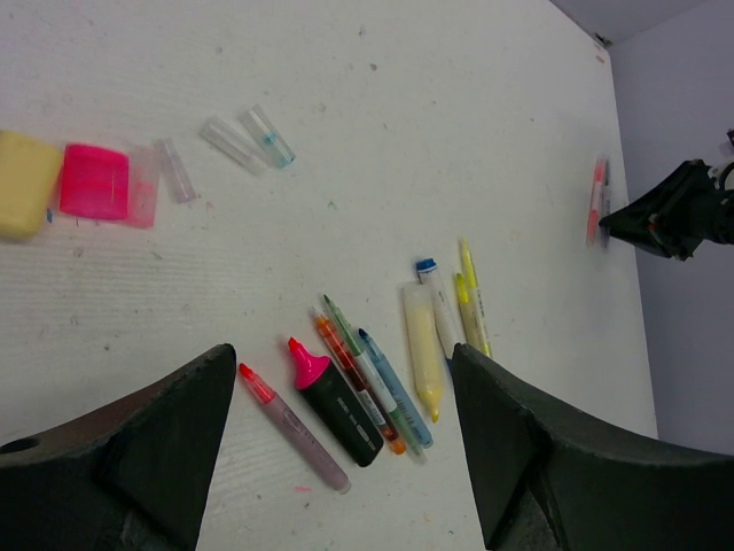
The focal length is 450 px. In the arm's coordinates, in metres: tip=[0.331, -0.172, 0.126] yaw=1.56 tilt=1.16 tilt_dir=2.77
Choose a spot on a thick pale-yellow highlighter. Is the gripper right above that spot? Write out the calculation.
Thick pale-yellow highlighter: pixel (31, 163)
Spot straight below the gripper: (215, 355)
Offset right in the image ≈ -0.089 m
Offset up in the image ≈ 0.075 m
Image right, in the arm's axes = (cos(yaw), sin(yaw)) = (cos(1.56), sin(1.56)) = (0.011, 1.000)
Image up, in the arm's axes = (-sin(yaw), cos(yaw)) = (-1.000, 0.011)
Move = offset right × image right + offset up × image up = -0.089 × (0.011, 1.000) + 0.075 × (-1.000, 0.011) = (-0.076, -0.088) m
Target = tip + move = (0.331, -0.172) + (-0.076, -0.088) = (0.255, -0.260) m
Distance to move = √((-0.076)² + (-0.088)²) = 0.116 m
Lined up (within 0.02 m)? 0.116 ≥ 0.02, so no
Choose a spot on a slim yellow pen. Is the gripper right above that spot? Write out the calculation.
Slim yellow pen: pixel (475, 295)
Spot straight below the gripper: (215, 355)
Offset right in the image ≈ 0.220 m
Offset up in the image ≈ 0.053 m
Image right, in the arm's axes = (cos(yaw), sin(yaw)) = (cos(1.56), sin(1.56)) = (0.011, 1.000)
Image up, in the arm's axes = (-sin(yaw), cos(yaw)) = (-1.000, 0.011)
Move = offset right × image right + offset up × image up = 0.220 × (0.011, 1.000) + 0.053 × (-1.000, 0.011) = (-0.051, 0.221) m
Target = tip + move = (0.331, -0.172) + (-0.051, 0.221) = (0.280, 0.049) m
Distance to move = √((-0.051)² + 0.221²) = 0.227 m
Lined up (within 0.02 m)? 0.227 ≥ 0.02, so no
